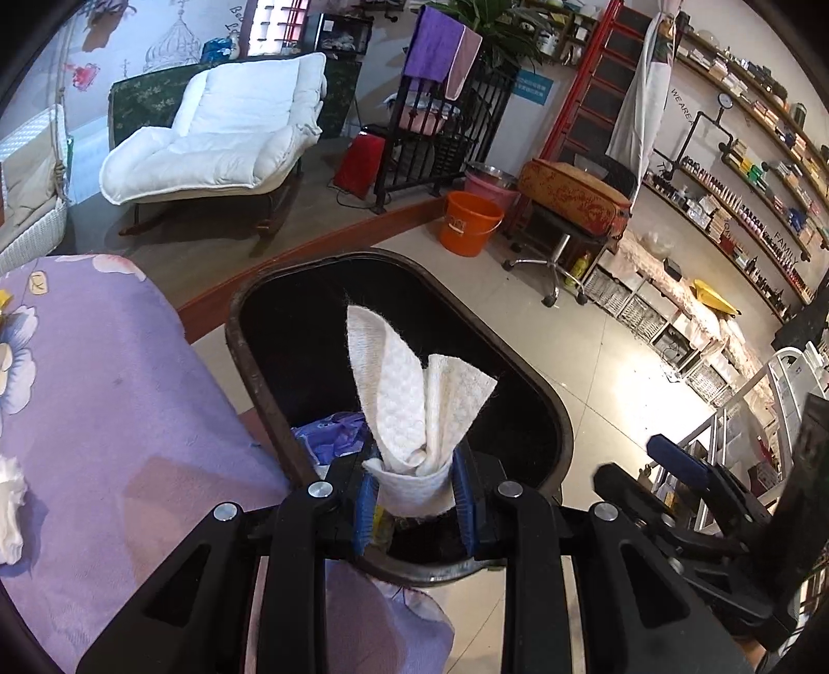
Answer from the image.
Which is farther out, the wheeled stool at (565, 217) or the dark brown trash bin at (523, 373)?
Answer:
The wheeled stool is deeper.
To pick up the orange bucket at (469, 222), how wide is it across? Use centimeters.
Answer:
Probably around 24 cm.
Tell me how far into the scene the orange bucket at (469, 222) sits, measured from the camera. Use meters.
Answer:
About 1.41 m.
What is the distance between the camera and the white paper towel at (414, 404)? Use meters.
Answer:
I'd estimate 0.10 m.
